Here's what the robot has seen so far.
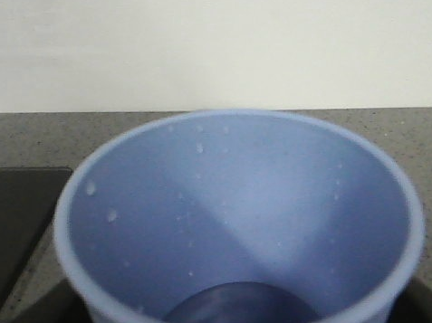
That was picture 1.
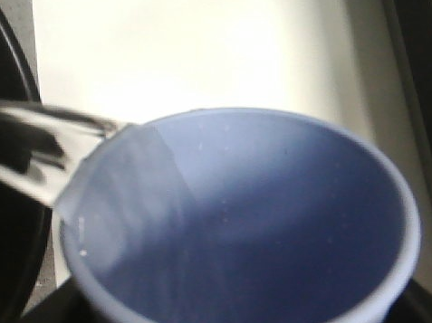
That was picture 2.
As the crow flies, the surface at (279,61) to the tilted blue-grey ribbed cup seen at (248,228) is 0.233 metres.
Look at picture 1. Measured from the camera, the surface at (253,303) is 0.146 metres away.
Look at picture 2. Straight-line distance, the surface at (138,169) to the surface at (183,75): 0.266 metres.
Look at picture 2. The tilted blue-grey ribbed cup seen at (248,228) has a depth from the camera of 0.145 metres.
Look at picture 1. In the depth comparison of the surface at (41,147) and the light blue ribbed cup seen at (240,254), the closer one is the light blue ribbed cup seen at (240,254).
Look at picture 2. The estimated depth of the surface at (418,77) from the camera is 0.264 metres.
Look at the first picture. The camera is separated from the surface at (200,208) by 0.138 metres.
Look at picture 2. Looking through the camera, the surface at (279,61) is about 0.351 metres away.
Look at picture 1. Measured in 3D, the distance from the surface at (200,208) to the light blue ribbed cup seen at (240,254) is 0.024 metres.
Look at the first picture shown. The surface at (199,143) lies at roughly 0.130 metres from the camera.
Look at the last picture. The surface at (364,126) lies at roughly 0.324 metres from the camera.
